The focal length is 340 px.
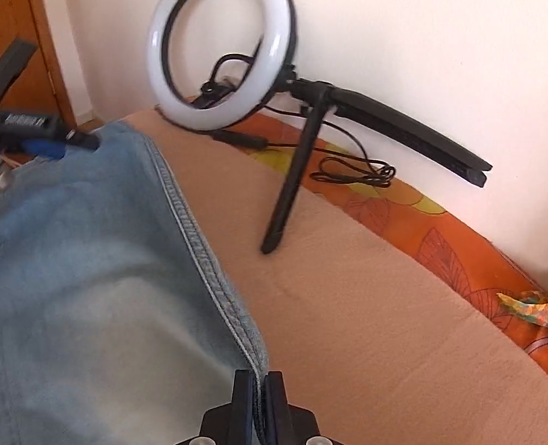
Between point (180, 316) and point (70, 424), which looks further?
point (180, 316)

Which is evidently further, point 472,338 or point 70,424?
point 472,338

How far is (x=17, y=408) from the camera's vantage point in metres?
0.137

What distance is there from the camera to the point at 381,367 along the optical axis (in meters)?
0.180

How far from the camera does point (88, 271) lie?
22.8 cm

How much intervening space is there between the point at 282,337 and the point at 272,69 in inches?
10.85

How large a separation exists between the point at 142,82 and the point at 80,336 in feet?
2.668

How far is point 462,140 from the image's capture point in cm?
26.4

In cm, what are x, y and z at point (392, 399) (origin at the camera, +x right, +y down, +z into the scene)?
(7.0, 9.8, 16.5)

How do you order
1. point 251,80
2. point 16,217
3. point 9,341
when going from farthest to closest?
point 251,80 > point 16,217 > point 9,341

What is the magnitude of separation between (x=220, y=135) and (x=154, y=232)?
19.5 centimetres

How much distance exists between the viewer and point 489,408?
0.155 metres

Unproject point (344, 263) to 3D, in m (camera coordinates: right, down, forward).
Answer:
(0.052, 0.029, 0.243)

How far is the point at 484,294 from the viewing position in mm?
226

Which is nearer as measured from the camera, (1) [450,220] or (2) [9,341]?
(2) [9,341]

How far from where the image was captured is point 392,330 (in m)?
0.199

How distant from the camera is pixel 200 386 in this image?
16.9 cm

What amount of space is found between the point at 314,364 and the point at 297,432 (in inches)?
4.50

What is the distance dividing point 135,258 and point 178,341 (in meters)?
0.078

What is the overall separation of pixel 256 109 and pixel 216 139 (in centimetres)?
6.2

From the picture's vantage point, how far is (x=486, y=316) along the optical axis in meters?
0.211

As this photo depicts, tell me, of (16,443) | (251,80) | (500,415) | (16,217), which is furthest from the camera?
(251,80)

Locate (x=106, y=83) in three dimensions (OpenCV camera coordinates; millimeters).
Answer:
(-613, -561, 1099)
